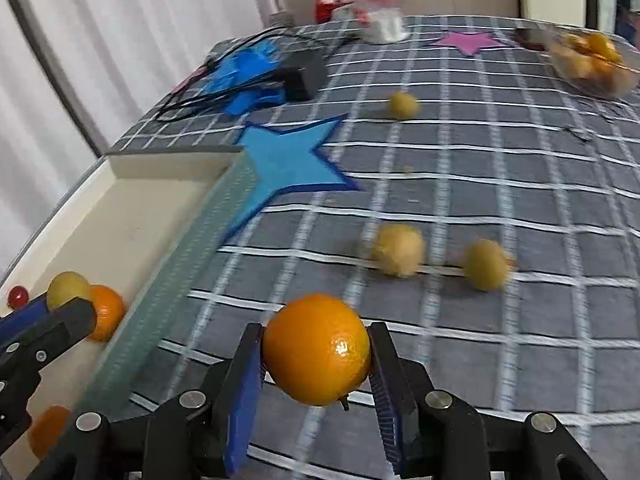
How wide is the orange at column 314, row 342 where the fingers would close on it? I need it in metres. About 0.033 m.
